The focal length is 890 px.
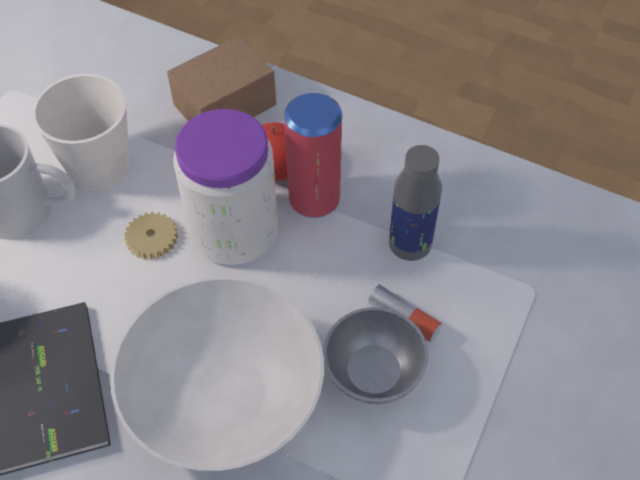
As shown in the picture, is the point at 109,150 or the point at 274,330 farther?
the point at 109,150

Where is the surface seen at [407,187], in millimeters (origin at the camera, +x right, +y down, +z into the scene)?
(78, -47, 798)

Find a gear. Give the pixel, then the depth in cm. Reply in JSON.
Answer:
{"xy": [155, 242], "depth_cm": 88.3}

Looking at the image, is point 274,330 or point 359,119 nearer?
point 274,330

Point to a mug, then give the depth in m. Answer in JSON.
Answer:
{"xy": [25, 186], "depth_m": 0.855}

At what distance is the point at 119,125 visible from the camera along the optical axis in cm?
86.4

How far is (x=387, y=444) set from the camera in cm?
77.6

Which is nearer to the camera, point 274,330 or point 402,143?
point 274,330

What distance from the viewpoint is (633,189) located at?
2074 mm

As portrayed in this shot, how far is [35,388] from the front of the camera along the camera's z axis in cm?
79.4

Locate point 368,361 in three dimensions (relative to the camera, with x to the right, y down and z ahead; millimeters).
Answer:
(44, 111, 816)

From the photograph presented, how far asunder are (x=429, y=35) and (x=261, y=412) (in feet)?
5.747

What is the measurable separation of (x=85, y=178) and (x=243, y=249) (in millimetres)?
186

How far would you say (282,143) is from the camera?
2.939 ft

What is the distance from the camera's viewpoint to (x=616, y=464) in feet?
2.515

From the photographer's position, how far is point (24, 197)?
2.829 ft

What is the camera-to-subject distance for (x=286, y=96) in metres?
1.006

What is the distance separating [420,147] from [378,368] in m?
0.203

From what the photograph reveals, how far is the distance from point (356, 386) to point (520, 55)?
67.14 inches
